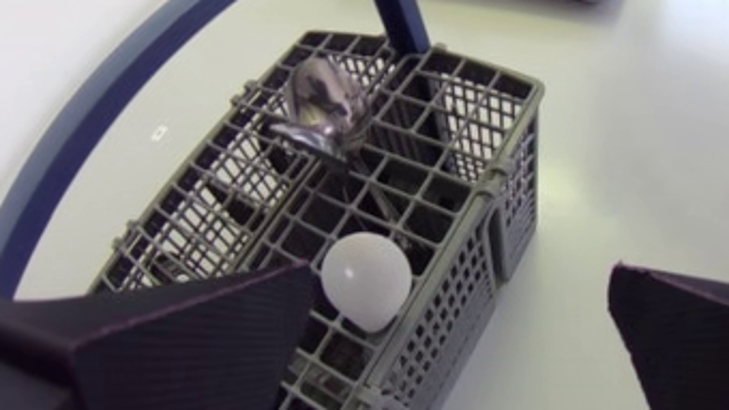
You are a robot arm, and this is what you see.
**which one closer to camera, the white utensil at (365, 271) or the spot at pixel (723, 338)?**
The spot at pixel (723, 338).

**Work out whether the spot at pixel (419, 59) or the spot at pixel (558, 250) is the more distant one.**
The spot at pixel (558, 250).

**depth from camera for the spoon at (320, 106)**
20.4 centimeters.

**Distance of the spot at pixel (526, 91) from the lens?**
20.7 centimeters.

